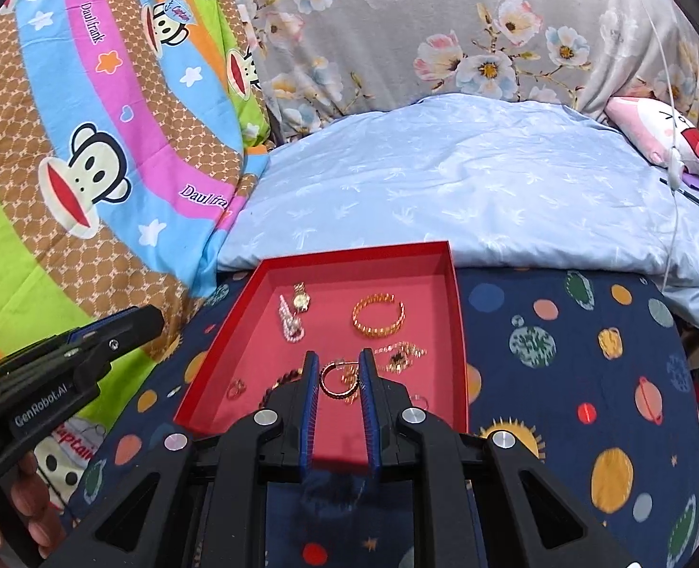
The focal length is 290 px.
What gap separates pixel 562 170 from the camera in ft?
1.436

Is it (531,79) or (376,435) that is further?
(531,79)

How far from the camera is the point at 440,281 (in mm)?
338

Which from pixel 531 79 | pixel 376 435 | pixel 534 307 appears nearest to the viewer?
pixel 376 435

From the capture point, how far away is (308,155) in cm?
76.1

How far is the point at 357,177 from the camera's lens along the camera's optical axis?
54.5cm

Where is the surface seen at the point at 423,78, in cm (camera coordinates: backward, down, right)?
(-81.3, -70.6, 26.0)

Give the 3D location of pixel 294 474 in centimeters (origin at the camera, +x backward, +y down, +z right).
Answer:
(-6.2, 4.8, -1.4)

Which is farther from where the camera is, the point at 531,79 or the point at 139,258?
the point at 531,79

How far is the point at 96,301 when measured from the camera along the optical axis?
1.028ft

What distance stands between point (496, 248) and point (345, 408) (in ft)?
0.791

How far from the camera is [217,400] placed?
0.268m

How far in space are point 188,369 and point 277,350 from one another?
5.04 inches

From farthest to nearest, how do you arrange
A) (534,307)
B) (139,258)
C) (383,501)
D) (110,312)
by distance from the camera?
(139,258) > (110,312) > (534,307) > (383,501)

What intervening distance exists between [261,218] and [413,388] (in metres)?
0.398

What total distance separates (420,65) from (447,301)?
89.5 centimetres

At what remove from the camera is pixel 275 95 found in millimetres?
896

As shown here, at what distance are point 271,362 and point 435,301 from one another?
0.630 ft

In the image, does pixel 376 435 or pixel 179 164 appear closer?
pixel 376 435

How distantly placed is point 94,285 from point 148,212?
19.1 centimetres

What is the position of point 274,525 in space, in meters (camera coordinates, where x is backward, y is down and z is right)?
(-0.169, 0.189, -0.057)

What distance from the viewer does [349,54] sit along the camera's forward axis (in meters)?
0.790

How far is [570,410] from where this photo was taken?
0.181 metres
